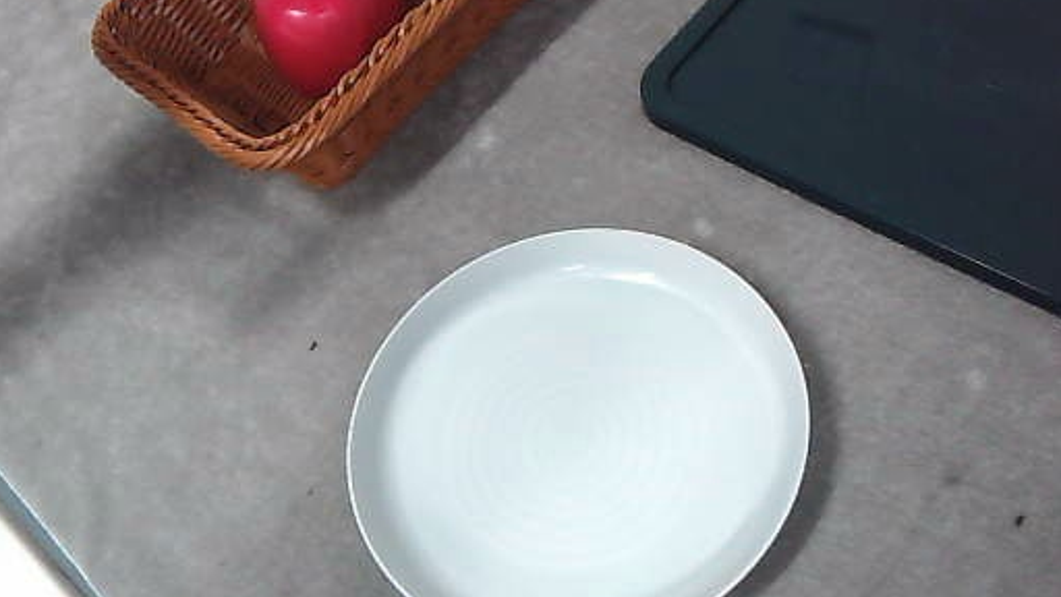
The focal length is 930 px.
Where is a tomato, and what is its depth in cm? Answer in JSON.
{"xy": [322, 7], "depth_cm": 46.2}
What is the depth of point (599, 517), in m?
0.37
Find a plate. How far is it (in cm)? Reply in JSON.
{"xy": [577, 440], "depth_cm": 38.4}
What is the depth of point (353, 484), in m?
0.39
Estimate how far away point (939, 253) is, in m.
0.37
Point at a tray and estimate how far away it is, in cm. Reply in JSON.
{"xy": [900, 88], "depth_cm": 40.3}
